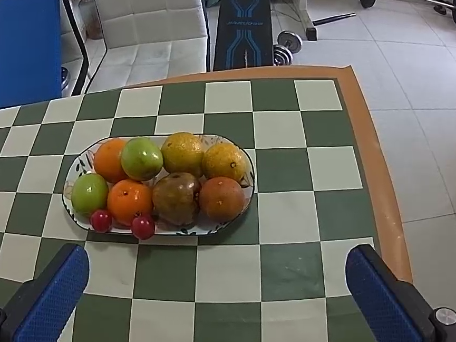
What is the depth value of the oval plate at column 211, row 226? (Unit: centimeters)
40.3 cm
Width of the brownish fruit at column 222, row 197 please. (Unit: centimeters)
5.3 cm
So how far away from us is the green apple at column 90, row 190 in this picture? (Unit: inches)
15.9 in
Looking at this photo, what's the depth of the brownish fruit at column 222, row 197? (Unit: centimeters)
37.2 cm
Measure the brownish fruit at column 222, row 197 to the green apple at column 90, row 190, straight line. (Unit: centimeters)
17.5 cm
